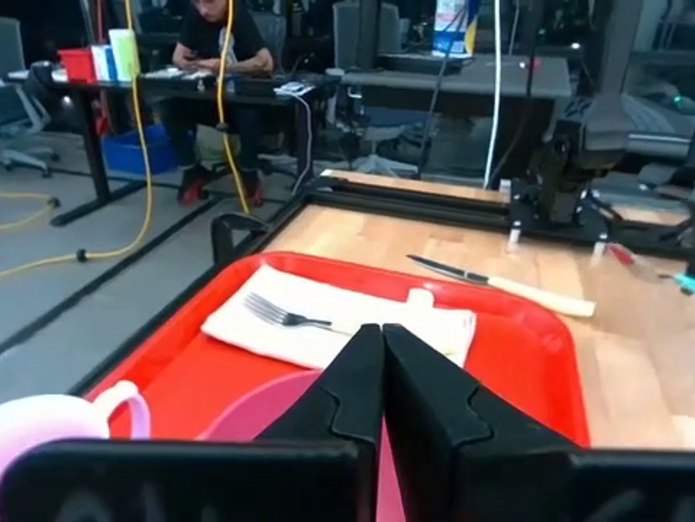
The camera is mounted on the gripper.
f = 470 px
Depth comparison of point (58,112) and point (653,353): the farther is point (58,112).
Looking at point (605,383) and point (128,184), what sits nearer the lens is point (605,383).
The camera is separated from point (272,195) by 2.89m.
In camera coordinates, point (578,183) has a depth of 0.64m.
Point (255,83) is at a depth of 1.99m.
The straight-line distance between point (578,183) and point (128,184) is 3.22m.
